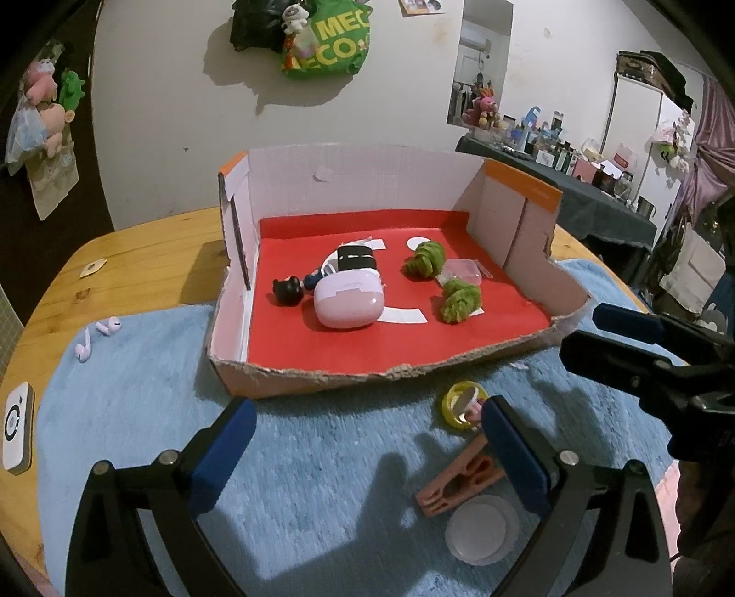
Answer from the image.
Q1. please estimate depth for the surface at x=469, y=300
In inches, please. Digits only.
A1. 8.3

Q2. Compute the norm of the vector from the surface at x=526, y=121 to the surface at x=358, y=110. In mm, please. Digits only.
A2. 916

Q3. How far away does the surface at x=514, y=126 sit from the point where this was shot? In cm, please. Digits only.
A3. 100.1

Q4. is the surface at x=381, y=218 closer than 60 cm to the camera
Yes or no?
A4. Yes

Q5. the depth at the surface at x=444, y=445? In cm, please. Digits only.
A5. 15.2

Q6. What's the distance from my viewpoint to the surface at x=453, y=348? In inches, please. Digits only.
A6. 7.8

